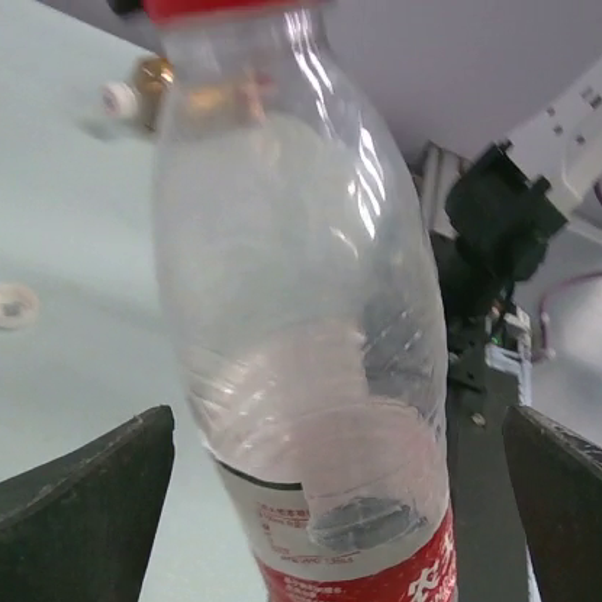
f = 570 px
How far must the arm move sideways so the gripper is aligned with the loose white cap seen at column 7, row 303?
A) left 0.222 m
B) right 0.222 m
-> A)
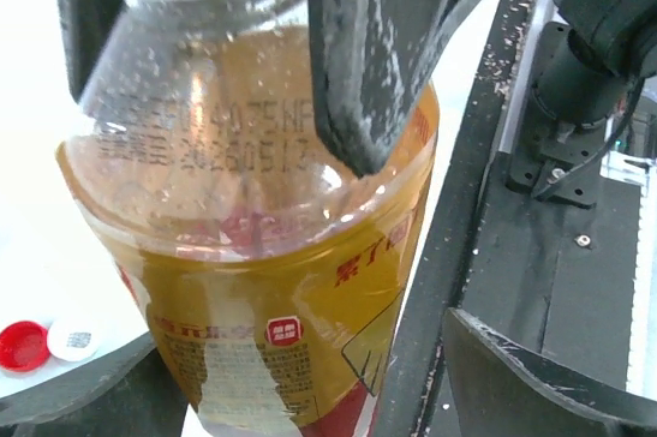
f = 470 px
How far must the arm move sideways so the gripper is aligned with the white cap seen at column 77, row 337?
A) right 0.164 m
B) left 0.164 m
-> B)
